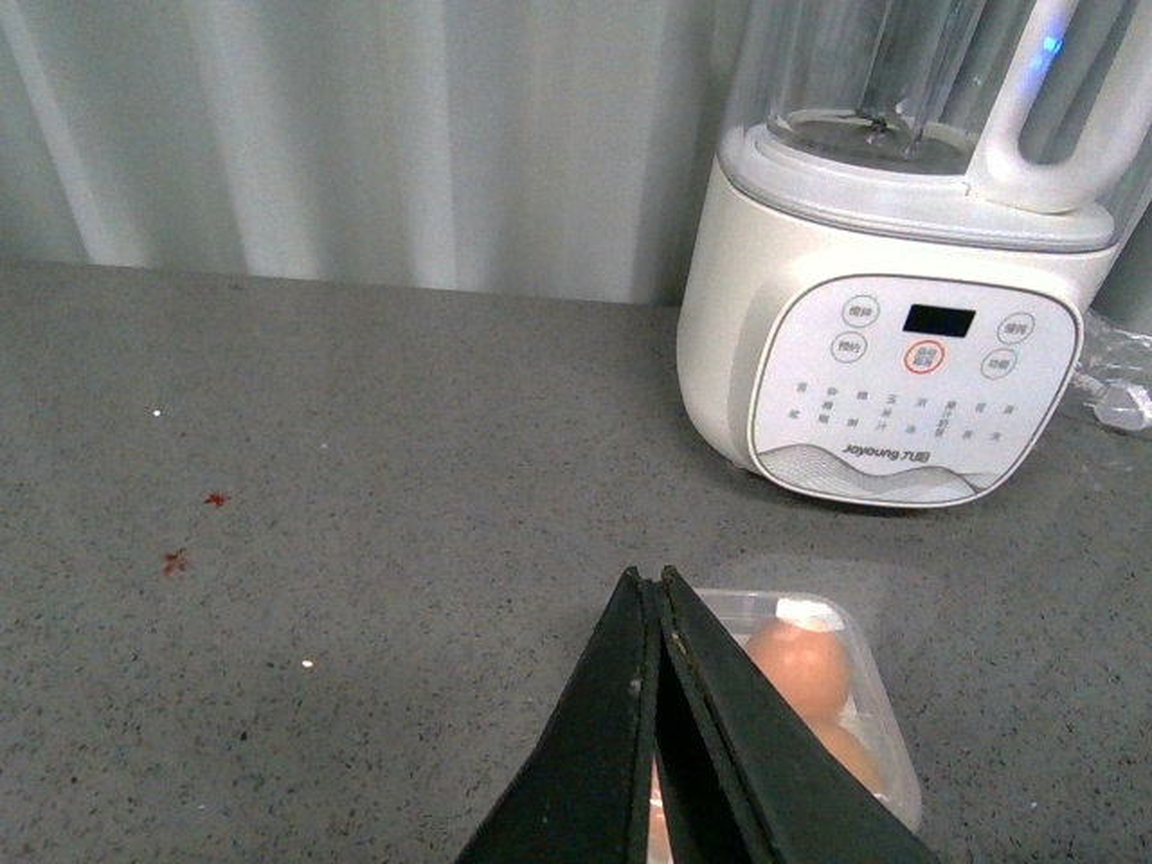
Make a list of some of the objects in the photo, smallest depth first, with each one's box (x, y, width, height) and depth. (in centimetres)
1. brown egg: [745, 619, 106, 101], 25.7 cm
2. white blender: [677, 0, 475, 508], 33.2 cm
3. clear plastic bag: [1058, 310, 94, 129], 52.0 cm

